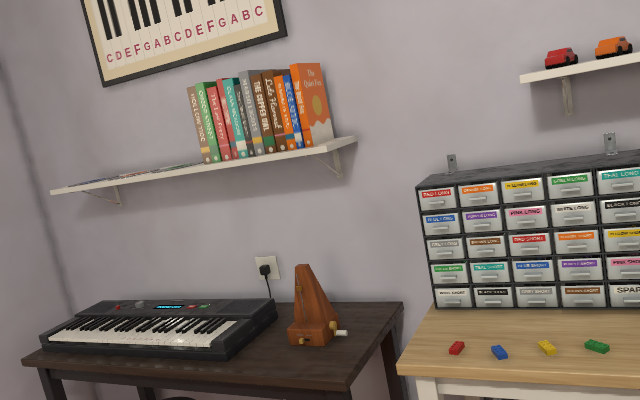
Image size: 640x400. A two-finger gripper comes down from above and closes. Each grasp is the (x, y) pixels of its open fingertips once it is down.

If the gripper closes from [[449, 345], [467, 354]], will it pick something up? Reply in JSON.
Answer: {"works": true}

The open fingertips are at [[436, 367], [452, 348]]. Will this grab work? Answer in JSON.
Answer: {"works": false, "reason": "finger_hits_object"}

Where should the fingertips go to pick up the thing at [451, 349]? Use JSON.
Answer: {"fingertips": [[440, 350], [472, 350]]}

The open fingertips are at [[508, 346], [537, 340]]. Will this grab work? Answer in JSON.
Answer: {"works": false, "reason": "misses"}

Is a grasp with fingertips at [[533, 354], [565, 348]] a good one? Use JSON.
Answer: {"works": true}

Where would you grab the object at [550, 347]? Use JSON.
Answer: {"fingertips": [[537, 351], [557, 347]]}

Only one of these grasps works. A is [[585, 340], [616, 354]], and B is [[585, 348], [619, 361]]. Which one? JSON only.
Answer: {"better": "A", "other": "finger_hits_object"}

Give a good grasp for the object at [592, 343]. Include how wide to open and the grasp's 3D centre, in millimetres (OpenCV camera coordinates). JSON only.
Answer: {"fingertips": [[581, 345], [610, 353]], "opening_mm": 56, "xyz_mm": [540, 292, 1031]}

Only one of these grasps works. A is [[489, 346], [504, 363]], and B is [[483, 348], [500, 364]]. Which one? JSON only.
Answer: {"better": "A", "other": "slips"}

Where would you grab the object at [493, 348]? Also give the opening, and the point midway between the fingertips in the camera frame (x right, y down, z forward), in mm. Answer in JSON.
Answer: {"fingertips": [[489, 355], [509, 351]], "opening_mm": 43, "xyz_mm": [370, 317, 1085]}

